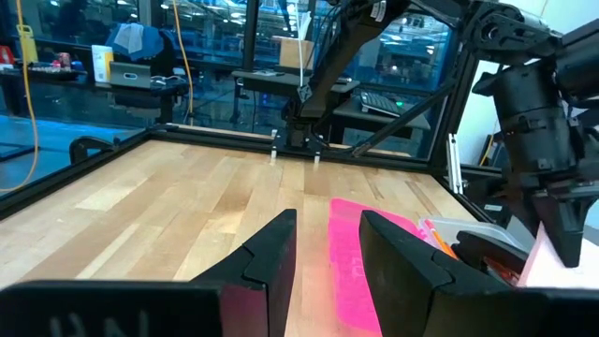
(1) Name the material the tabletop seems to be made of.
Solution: Wood
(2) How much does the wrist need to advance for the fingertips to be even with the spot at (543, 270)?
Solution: 14.7 cm
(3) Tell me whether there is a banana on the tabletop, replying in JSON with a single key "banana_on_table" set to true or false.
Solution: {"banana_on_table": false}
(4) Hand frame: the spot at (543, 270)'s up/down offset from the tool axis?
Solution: 13.5 cm down
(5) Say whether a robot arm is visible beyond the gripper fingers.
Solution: Yes, there is.
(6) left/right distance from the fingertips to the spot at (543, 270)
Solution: 22.5 cm to the right
